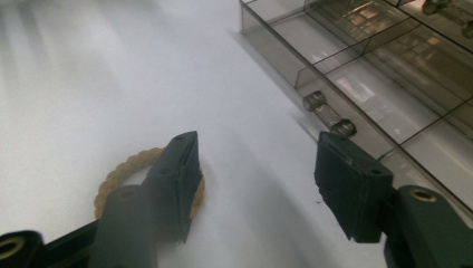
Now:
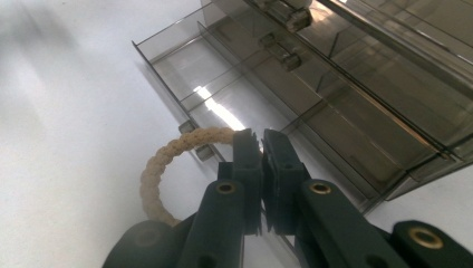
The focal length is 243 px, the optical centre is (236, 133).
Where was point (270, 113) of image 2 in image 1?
[404, 100]
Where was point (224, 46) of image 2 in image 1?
[333, 25]
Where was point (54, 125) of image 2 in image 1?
[132, 84]
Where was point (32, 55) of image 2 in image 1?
[108, 11]
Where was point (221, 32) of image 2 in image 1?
[325, 11]
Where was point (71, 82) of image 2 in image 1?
[153, 41]
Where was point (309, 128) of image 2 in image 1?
[463, 123]
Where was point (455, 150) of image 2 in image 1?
out of view
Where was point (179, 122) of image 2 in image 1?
[289, 97]
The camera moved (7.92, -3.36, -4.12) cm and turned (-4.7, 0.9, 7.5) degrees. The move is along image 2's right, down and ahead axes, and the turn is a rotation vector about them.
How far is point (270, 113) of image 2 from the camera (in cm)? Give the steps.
Match in image 1: (404, 100)
Lens distortion: small
Without the rotation = (404, 100) rotated by (4.7, -0.9, -7.5) degrees = (394, 58)
Disparity in x = 394 − 270 = 124 px
Pixels from centre = 394 − 236 = 158 px
Depth = (focal length × move right − pixels from centre × move ahead) ÷ disparity = (243 × 7.92 − 158 × (-4.12)) ÷ 124 = (1924.56 − (-650.96)) ÷ 124 = 2575.52 ÷ 124 = 20.8 cm
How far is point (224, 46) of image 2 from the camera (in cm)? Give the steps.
Match in image 1: (333, 25)
Lens distortion: small
Without the rotation = (333, 25) rotated by (4.7, -0.9, -7.5) degrees = (316, -11)
Disparity in x = 316 − 224 = 92 px
Pixels from centre = 316 − 236 = 80 px
Depth = (focal length × move right − pixels from centre × move ahead) ÷ disparity = (243 × 7.92 − 80 × (-4.12)) ÷ 92 = (1924.56 − (-329.6)) ÷ 92 = 2254.16 ÷ 92 = 24.5 cm
